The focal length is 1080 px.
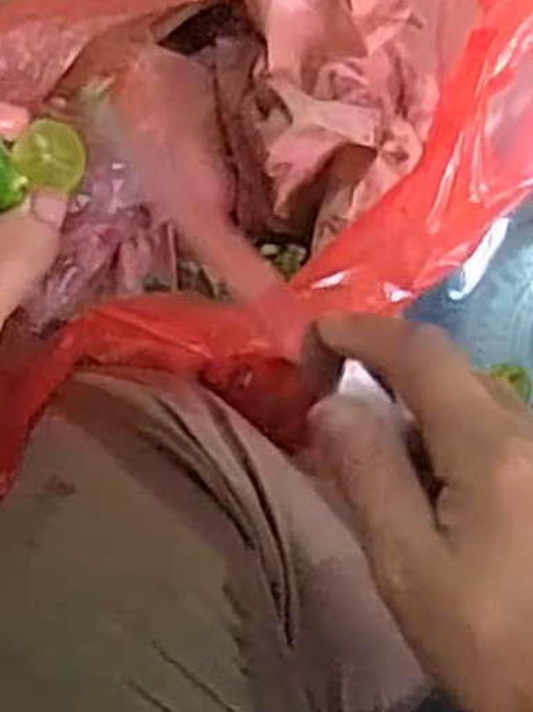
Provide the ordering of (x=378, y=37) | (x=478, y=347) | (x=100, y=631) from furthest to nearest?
(x=478, y=347)
(x=378, y=37)
(x=100, y=631)

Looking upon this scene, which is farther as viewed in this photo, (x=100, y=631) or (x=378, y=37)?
(x=378, y=37)

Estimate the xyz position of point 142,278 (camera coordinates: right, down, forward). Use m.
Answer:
(-0.059, -0.037, 0.513)

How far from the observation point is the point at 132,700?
0.409 metres

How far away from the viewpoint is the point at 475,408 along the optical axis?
0.951 ft

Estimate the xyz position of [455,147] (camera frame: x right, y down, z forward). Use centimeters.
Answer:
(6.1, -6.7, 34.5)

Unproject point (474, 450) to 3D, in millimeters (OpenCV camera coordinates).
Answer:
(54, 24, 285)

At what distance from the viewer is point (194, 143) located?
0.492 metres

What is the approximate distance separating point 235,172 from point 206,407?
0.376 ft

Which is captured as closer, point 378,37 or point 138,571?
point 138,571

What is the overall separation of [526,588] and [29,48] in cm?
23.4

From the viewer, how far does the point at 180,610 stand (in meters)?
0.417

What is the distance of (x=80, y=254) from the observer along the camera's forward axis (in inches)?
17.18

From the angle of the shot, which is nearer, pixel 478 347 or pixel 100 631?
pixel 100 631

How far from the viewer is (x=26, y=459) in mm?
431

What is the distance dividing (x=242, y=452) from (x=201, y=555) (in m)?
0.053

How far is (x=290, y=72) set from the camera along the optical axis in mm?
460

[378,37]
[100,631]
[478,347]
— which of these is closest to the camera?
[100,631]

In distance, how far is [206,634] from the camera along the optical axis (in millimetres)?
417

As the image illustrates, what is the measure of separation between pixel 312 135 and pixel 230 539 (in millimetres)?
167

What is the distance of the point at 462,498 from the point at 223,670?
0.169 metres

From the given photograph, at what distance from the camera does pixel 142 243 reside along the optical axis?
0.505m

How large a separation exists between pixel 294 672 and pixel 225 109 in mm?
245
